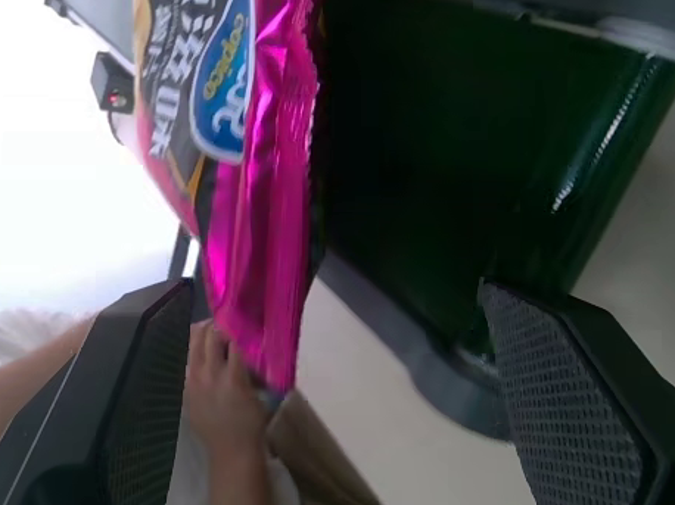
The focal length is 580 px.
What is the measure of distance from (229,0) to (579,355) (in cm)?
11.6

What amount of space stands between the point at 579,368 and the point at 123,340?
58 millimetres

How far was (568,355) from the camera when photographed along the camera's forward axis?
0.077m

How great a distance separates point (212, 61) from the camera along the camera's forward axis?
5.94 inches

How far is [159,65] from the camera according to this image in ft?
0.608

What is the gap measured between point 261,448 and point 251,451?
12 millimetres

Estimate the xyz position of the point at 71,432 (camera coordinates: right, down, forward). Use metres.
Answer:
(-0.029, 0.020, 0.060)

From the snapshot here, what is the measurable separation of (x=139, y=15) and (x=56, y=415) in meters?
0.183

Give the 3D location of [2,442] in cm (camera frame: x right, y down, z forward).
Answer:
(-3.7, 2.1, 6.0)

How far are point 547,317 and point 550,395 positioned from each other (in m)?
0.011

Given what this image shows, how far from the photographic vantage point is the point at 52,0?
1.675ft

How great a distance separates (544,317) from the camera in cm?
8.4

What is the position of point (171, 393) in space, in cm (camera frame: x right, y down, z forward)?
(-2.5, 2.2, 8.6)

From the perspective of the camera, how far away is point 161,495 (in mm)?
78

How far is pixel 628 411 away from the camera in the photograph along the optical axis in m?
0.068

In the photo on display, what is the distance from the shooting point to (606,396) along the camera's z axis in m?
0.070

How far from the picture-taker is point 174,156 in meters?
0.169
